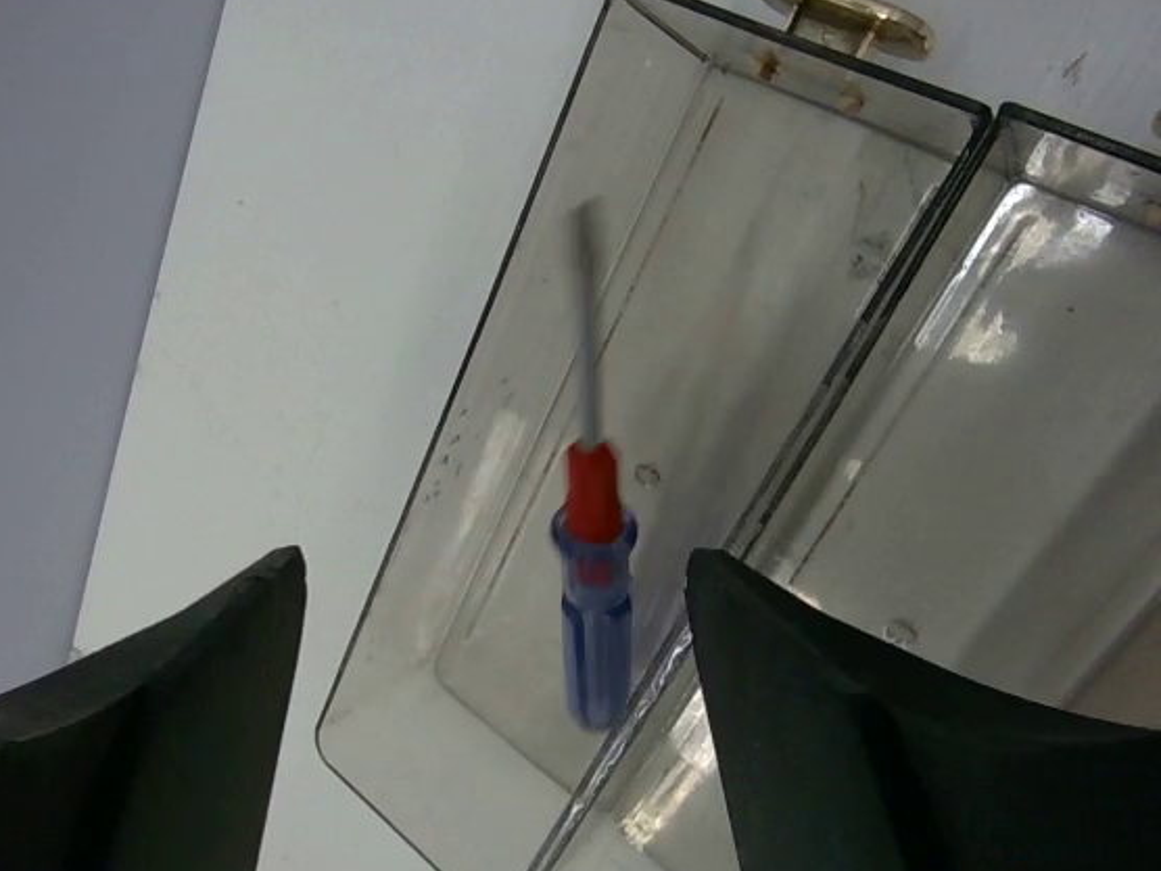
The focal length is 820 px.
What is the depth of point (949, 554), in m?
0.204
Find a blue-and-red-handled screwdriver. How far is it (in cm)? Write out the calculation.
Pixel: (606, 671)
Endpoints: (594, 201), (594, 727)
Apparent span = 727 - 201 = 526 px
Real span ≈ 14.5 cm
Distance = focal length × real span / apparent span = 820 × 14.5 / 526 = 22.6 cm
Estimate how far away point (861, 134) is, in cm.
20.0
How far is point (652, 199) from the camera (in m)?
0.229
